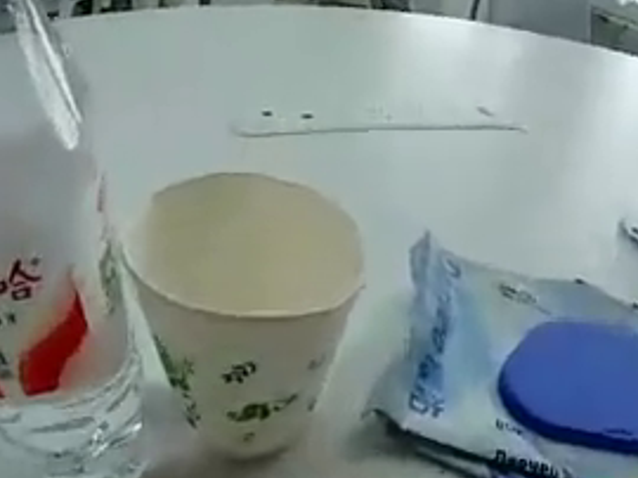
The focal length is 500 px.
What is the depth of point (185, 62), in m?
0.496
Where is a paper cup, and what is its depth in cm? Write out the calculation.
Pixel: (244, 263)
Endpoints: (186, 416), (276, 181)
Span in pixels = √((276 - 186)² + (416 - 181)²) = 252 px
Actual span ≈ 8.2 cm
Distance = focal length × actual span / span in pixels = 500 × 8.2 / 252 = 16.3 cm
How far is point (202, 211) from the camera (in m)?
0.154
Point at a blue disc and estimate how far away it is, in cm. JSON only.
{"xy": [587, 382], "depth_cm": 20.8}
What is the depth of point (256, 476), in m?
0.163
